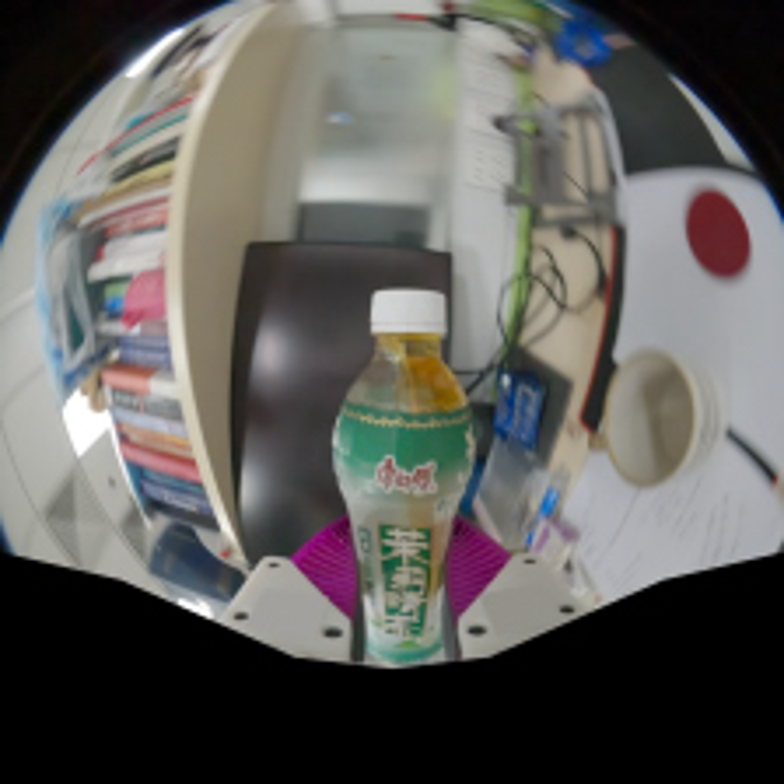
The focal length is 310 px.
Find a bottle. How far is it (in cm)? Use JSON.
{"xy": [404, 491], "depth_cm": 9.7}
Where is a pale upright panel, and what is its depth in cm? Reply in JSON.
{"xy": [239, 211], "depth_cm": 34.3}
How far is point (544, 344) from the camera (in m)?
0.43
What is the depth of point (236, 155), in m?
0.27
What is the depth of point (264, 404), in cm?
41.9
